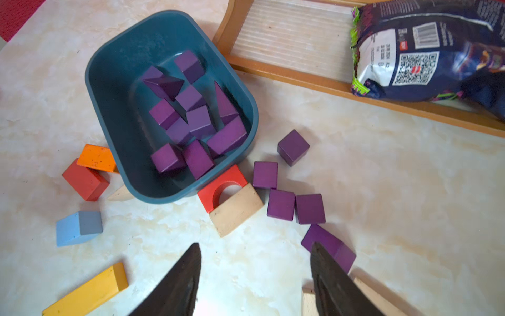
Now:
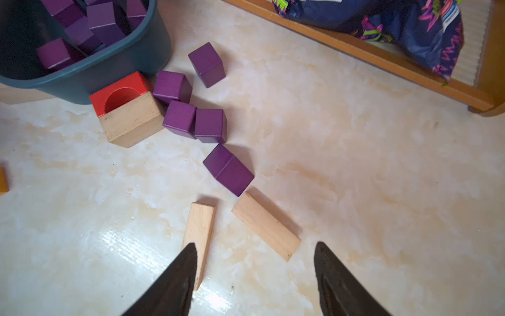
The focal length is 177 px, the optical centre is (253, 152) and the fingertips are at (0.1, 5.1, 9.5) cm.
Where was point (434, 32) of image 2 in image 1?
out of view
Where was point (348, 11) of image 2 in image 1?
[434, 91]
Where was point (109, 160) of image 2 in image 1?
[212, 248]
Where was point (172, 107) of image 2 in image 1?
[272, 196]
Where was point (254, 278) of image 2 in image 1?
out of view
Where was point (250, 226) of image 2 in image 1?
out of view
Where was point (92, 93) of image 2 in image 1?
[199, 190]
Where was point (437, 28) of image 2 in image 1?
out of view
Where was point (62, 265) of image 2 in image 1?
out of view
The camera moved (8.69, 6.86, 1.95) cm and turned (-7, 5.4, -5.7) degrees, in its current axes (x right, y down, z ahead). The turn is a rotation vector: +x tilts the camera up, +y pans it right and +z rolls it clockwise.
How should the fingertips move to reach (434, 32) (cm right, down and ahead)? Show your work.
Match in image 1: out of view, so can't triangulate
Depth ≈ 17.1 cm
Right of the camera ≈ 17.6 cm
Down from the camera ≈ -10.9 cm
From the fingertips = (right, down, depth) - fingertips = (17.6, -10.9, 17.1) - (0.1, 5.1, 9.5) = (17.5, -16.0, 7.6) cm
If I closed now, would that point be between the fingertips? no
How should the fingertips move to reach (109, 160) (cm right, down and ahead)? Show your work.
Match in image 1: (212, 248)
Lens distortion: small
Corrected for the turn = (212, 248) rotated by (7, -5.4, 5.7) degrees = (189, 219)
Parallax in x = 189 - 109 = 80 px
Pixels from centre = 189 - 253 = -64 px
Depth = (focal length × move right - pixels from centre × move ahead) / parallax = (177 × 8.69 - (-64) × 1.95) / 80 = (1538.13 - (-124.8)) / 80 = 1662.93 / 80 = 20.8 cm
Right of the camera ≈ -17.1 cm
Down from the camera ≈ 0.9 cm
From the fingertips = (right, down, depth) - fingertips = (-17.1, 0.9, 20.8) - (0.1, 5.1, 9.5) = (-17.2, -4.2, 11.3) cm
If I closed now, would that point be between the fingertips? no
